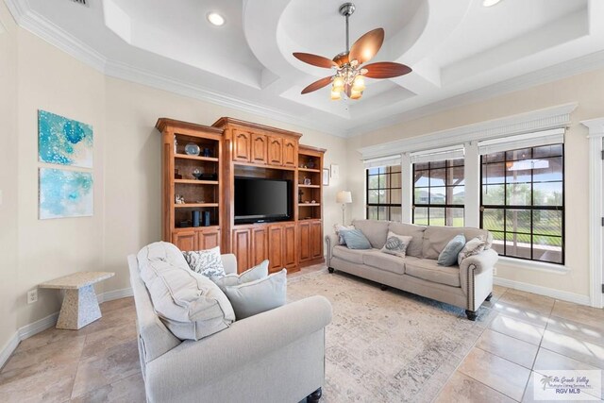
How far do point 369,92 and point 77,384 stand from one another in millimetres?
5123

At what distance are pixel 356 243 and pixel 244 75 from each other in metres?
3.13

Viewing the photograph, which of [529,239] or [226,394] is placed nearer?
[226,394]

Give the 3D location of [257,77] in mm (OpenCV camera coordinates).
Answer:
(-683, -1883, 3684)

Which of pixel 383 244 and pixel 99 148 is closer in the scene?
pixel 99 148

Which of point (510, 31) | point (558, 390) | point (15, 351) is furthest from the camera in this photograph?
point (510, 31)

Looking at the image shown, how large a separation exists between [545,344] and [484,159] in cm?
267

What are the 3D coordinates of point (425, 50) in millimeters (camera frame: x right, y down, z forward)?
(1388, -1701, 2725)

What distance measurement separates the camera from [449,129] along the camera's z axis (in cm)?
406

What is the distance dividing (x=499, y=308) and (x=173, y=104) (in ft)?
16.6

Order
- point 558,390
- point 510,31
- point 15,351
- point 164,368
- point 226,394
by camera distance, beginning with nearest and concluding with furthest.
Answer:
point 164,368, point 226,394, point 558,390, point 15,351, point 510,31

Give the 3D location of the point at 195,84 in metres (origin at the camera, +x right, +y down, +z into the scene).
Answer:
(-1.57, -1.73, 3.58)

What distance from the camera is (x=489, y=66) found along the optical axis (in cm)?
311

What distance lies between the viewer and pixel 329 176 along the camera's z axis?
219 inches

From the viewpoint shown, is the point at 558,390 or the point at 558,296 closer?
the point at 558,390

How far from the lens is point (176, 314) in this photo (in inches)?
42.2

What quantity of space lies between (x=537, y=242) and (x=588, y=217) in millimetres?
615

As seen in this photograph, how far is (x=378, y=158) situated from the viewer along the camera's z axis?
525 cm

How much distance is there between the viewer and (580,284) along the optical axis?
2.97 meters

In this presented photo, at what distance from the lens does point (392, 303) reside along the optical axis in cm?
304

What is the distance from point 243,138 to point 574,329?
14.5 ft

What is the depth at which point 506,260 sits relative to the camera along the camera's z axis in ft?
11.6

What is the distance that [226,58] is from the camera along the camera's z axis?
338 cm
